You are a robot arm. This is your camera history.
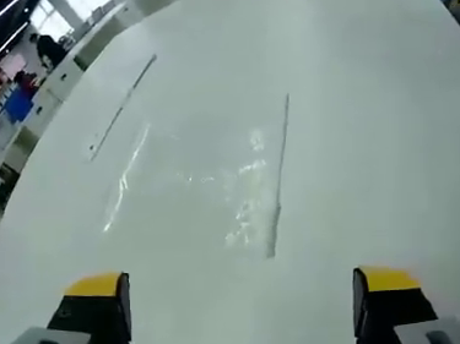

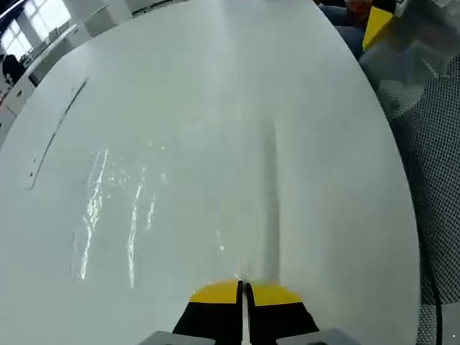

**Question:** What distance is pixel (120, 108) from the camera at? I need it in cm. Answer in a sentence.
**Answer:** The depth is 30.5 cm.

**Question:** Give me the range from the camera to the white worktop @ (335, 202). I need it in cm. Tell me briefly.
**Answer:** Looks like 17.3 cm.

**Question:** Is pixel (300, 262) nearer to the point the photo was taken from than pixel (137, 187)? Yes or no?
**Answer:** yes

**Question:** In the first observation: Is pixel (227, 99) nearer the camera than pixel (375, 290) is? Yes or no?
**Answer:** no

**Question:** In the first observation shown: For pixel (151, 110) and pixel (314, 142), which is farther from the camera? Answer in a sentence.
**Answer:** Pixel (151, 110) is the more distant one.

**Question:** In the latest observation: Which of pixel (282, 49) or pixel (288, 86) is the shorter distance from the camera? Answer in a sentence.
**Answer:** That's pixel (288, 86).

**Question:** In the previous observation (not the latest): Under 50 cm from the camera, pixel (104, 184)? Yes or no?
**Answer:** yes

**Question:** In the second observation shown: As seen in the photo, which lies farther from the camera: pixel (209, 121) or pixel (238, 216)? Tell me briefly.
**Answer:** Looks like pixel (209, 121).

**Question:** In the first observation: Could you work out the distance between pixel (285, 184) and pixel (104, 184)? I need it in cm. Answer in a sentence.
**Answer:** It's about 28.5 cm.

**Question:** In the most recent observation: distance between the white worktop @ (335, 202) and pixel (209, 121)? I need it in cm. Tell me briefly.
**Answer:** Somewhere around 16.4 cm.

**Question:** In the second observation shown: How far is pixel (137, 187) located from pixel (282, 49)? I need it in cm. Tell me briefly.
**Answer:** Just about 29.7 cm.

